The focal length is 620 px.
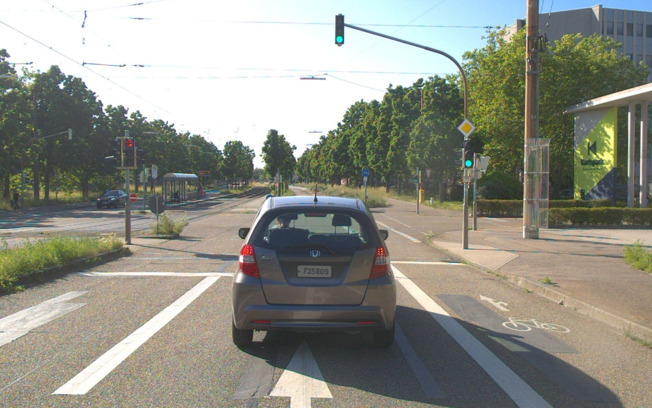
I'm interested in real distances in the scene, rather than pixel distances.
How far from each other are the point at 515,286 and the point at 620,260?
482cm

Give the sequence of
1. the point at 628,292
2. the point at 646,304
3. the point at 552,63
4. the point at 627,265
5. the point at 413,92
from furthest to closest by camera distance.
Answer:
the point at 413,92 > the point at 552,63 > the point at 627,265 > the point at 628,292 > the point at 646,304

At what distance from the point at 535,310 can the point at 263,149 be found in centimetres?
4907

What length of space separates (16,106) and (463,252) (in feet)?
163

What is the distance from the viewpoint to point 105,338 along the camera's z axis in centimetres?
677

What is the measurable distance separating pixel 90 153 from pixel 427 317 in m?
74.9

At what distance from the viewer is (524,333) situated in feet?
23.6

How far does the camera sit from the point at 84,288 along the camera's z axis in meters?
10.3

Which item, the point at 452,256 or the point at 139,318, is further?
the point at 452,256

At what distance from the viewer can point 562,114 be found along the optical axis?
51894 mm

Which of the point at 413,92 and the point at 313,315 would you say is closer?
the point at 313,315

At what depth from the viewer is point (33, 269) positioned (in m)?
11.0

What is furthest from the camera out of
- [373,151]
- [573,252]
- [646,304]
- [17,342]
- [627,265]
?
[373,151]

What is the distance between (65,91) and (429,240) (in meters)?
56.8

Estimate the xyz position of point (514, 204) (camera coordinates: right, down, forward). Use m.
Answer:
(13.22, 0.03, 43.54)

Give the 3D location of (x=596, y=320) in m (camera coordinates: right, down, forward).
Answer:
(3.58, 1.46, 8.21)

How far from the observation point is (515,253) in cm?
1689

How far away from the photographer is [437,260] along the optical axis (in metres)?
15.9

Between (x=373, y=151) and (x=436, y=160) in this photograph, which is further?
(x=373, y=151)

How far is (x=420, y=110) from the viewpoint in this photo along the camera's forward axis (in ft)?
216

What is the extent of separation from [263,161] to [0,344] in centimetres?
6094

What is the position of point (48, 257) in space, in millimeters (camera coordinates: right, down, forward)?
(-5310, 972, 11996)

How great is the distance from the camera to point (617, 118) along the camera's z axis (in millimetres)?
48274
